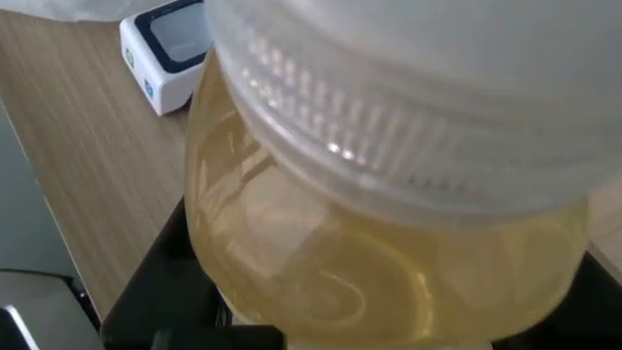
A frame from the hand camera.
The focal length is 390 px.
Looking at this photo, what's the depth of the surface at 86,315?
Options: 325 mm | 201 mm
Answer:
325 mm
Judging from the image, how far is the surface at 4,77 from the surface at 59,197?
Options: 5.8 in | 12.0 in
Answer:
5.8 in
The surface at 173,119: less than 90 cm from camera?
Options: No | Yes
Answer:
Yes
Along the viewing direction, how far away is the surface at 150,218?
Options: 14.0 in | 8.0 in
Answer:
14.0 in
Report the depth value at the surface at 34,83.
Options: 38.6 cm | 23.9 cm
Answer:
38.6 cm
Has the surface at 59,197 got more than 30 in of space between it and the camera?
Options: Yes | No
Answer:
No
